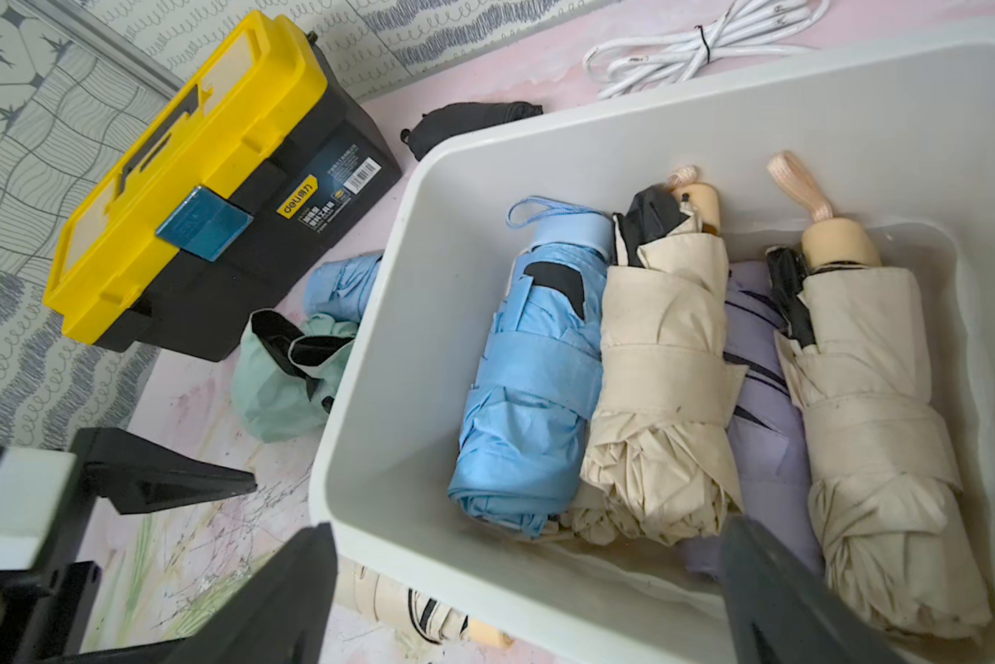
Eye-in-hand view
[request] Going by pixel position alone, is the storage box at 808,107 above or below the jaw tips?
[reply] above
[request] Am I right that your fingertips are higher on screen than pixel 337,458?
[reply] no
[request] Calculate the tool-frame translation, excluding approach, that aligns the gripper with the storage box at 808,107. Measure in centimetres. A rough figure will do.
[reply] right 12 cm / up 6 cm
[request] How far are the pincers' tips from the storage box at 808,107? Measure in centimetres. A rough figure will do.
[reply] 20 cm
